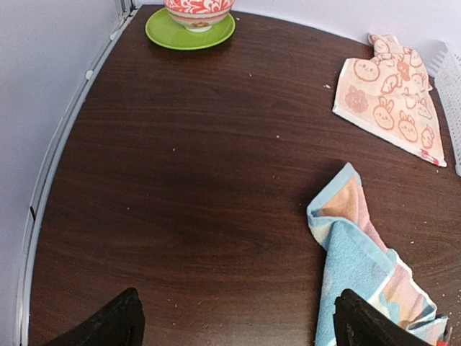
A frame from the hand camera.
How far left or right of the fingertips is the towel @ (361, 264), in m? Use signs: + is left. -0.131
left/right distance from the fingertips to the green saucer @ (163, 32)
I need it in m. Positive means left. 0.126
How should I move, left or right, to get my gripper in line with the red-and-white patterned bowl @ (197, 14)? left
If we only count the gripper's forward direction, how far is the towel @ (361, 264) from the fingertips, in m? 0.106
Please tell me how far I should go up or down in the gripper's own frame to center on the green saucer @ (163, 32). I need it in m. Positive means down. -0.171
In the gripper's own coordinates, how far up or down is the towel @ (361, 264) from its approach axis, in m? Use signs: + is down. 0.089
